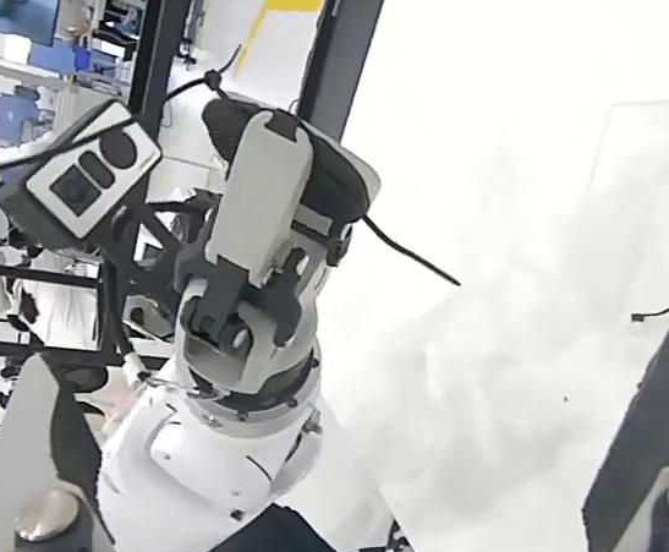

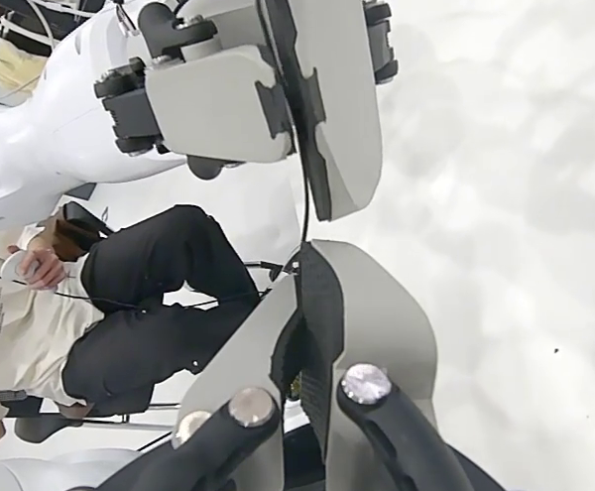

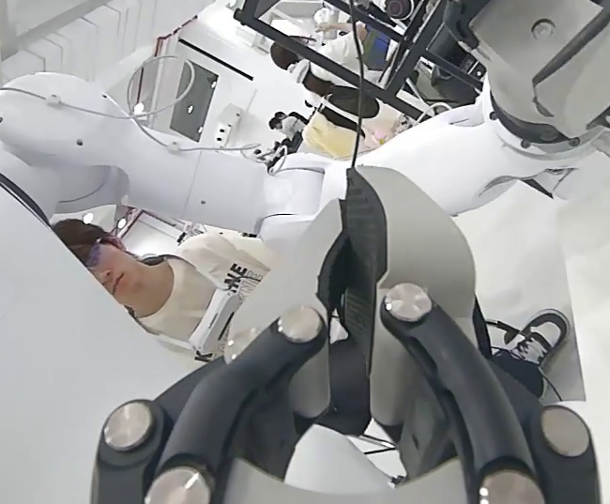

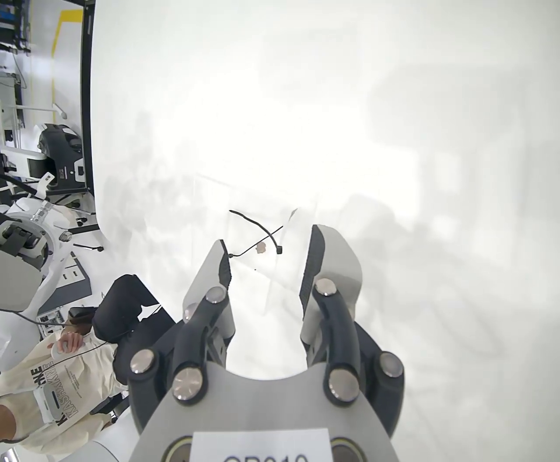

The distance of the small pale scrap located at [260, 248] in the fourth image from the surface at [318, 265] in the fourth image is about 118 millimeters.
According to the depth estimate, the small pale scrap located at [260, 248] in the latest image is 205 millimeters from the camera.
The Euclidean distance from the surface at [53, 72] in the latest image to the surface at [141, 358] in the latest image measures 3677 millimeters.
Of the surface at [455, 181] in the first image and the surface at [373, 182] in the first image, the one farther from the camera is the surface at [455, 181] in the first image.
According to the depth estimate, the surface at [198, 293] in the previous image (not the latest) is 1149 millimeters from the camera.
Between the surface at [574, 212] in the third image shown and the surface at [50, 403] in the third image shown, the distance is 443 millimeters.
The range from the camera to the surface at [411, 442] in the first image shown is 416 millimeters.
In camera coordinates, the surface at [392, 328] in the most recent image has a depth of 148 millimeters.
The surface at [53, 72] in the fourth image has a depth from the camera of 2159 millimeters.
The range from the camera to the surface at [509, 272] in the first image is 348 millimeters.
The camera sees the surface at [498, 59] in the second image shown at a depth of 282 millimeters.
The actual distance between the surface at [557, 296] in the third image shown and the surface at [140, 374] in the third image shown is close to 1089 millimeters.
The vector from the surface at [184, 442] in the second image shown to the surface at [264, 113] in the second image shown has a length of 63 millimeters.
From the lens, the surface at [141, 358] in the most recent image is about 67 millimeters away.
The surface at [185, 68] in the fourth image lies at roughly 207 millimeters from the camera.
